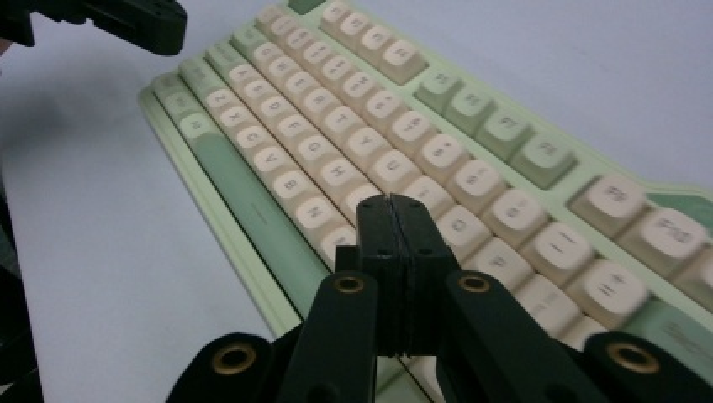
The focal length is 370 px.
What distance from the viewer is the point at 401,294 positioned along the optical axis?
0.240 feet

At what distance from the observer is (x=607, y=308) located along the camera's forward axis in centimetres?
11.1

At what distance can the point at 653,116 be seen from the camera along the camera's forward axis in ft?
0.612

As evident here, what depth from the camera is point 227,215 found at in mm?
163

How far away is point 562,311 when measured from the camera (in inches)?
4.52

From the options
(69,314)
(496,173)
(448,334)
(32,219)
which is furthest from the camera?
(32,219)

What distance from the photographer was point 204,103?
202mm

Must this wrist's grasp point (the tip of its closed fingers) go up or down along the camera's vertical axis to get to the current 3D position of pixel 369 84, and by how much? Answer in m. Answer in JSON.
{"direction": "up", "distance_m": 0.063}

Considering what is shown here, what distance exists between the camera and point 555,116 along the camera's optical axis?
7.70 inches

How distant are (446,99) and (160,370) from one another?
6.74 inches

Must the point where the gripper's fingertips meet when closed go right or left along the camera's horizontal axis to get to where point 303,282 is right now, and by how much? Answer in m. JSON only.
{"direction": "left", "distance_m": 0.028}

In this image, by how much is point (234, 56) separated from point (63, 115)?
0.146 metres

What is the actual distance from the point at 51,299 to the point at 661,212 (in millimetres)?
262

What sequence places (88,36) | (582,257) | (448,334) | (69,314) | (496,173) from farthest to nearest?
(88,36) → (69,314) → (496,173) → (582,257) → (448,334)

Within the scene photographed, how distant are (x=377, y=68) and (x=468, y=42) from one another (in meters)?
0.085

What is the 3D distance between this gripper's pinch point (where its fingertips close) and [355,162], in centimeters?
5.9

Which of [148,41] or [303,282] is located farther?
[148,41]

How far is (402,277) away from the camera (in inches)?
2.87

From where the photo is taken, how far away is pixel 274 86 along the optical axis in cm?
20.5

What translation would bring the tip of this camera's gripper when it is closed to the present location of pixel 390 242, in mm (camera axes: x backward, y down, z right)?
(35, 2, -1)

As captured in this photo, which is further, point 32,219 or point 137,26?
point 32,219

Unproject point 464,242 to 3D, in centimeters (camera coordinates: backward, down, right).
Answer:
(-13.2, 1.5, 3.9)

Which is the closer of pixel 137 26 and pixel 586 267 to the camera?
pixel 586 267

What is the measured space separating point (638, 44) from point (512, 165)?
0.147 meters

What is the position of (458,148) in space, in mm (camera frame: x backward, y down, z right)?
(-150, -22, 42)

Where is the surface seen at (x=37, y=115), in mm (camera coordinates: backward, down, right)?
(-263, -63, -230)

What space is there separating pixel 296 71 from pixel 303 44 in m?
0.019
